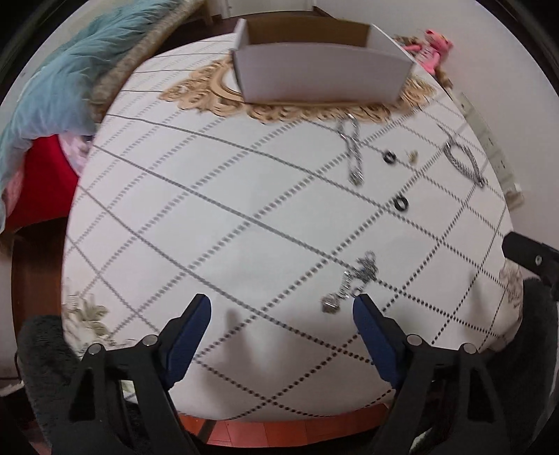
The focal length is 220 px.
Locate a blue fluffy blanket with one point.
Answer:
(59, 80)

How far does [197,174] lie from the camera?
174 millimetres

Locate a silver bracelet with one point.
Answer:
(353, 154)

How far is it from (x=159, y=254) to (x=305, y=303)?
12.1cm

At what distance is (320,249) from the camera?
15.3 cm

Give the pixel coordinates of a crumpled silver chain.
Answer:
(353, 283)

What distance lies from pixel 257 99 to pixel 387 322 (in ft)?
0.746

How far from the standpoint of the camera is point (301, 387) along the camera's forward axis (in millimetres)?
126

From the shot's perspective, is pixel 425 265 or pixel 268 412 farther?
pixel 425 265

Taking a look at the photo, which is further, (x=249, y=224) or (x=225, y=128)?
(x=225, y=128)

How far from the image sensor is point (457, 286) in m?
0.139

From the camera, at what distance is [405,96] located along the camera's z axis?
20.3 centimetres

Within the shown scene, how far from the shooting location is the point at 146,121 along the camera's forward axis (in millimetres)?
201

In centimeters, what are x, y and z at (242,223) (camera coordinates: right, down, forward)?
(-2.9, -1.1, 16.0)

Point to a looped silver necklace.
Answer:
[464, 159]

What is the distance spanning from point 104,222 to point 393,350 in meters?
0.252

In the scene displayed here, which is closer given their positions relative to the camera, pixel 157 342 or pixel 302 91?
pixel 157 342

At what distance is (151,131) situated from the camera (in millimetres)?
195

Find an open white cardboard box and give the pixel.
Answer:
(314,73)

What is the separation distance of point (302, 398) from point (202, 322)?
0.095m

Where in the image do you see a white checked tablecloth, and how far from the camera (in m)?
(209, 227), 0.160 m

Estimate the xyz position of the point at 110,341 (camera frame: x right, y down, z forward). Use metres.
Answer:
(-0.157, 0.096, 0.133)

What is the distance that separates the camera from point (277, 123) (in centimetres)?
18.7
